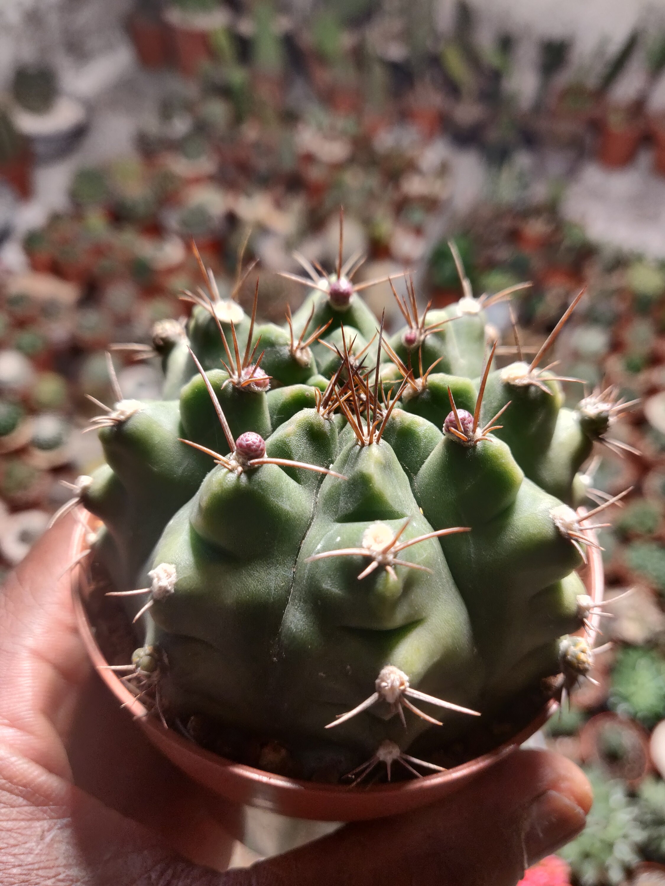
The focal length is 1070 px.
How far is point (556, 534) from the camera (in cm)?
19.3
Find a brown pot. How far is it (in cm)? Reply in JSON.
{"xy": [285, 787], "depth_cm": 19.8}
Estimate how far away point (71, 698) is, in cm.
25.1
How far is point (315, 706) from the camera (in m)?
0.198
